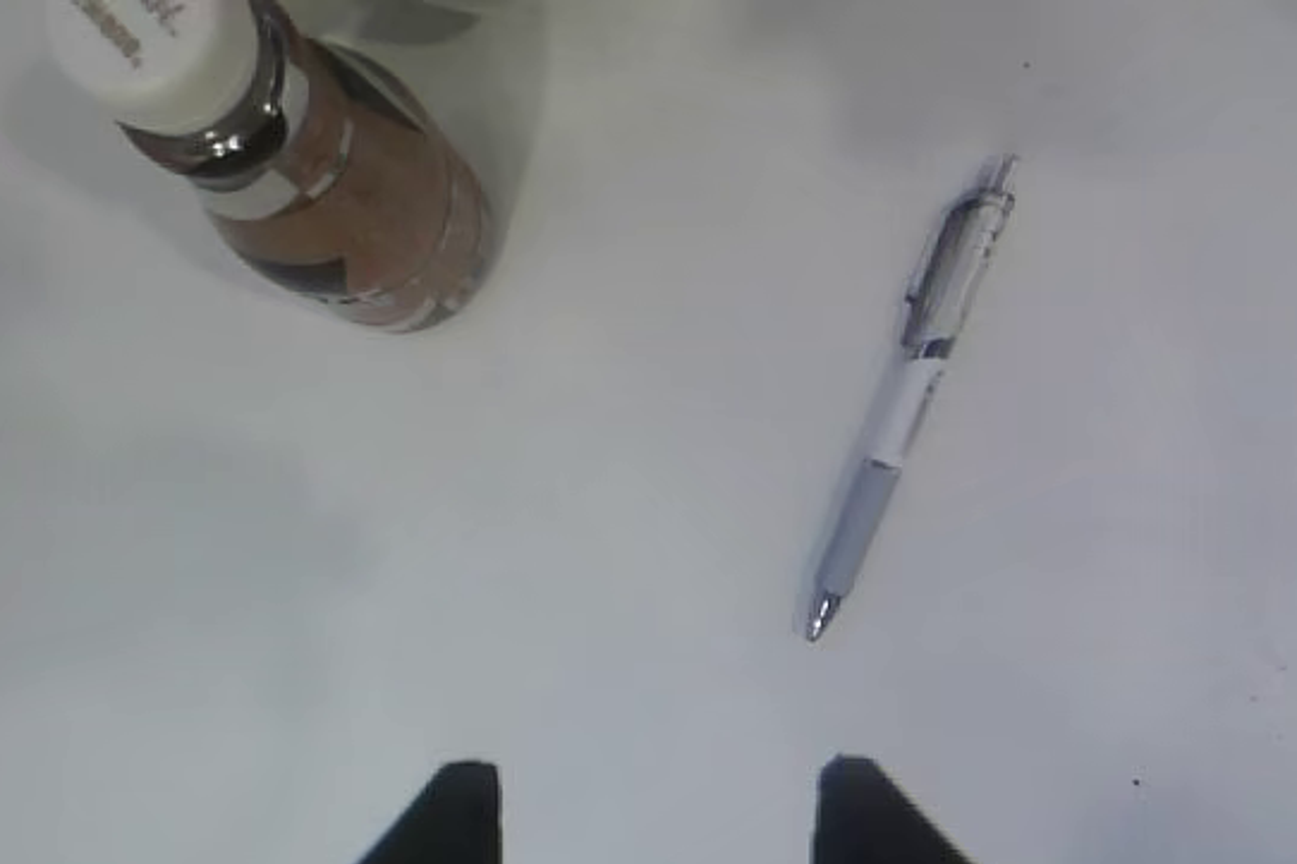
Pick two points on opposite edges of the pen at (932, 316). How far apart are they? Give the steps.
Real size ≈ 13.9 cm
Edges: (812, 604), (999, 159)
Apparent size = √((999 − 812)² + (604 − 159)²) = 483 px
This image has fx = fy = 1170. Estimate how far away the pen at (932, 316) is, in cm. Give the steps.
Distance = focal length × real size / apparent size = 1170 × 13.9 / 483 = 33.7 cm
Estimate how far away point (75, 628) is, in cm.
37.1
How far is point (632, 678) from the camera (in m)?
0.356
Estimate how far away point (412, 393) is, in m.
0.359
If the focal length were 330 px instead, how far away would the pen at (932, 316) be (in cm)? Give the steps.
Distance = focal length × real size / apparent size = 330 × 13.9 / 483 = 9.5 cm
